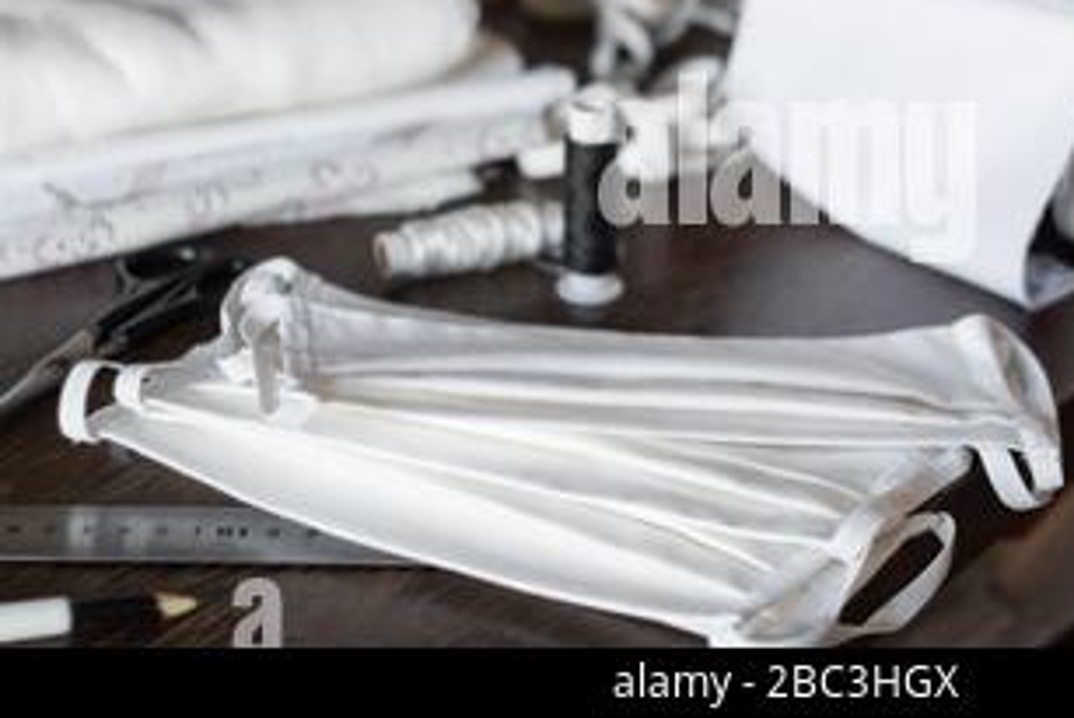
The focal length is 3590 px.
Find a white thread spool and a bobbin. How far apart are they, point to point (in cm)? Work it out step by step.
White thread spool: pixel (470, 239), depth ≈ 84.4 cm
Bobbin: pixel (585, 201), depth ≈ 83.2 cm
Difference across the image ≈ 2.9 cm
Depth difference = 84.4 - 83.2 = 1.2 cm
Total distance = √(difference across the image² + depth difference²) = √(2.9² + 1.2²) = 3.1 cm
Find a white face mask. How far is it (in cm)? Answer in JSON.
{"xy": [596, 453], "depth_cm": 77.1}
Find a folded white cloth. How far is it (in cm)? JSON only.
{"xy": [935, 57], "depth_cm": 85.1}
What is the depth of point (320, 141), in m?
0.865
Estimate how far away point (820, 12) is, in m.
0.864
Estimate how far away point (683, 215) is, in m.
0.881
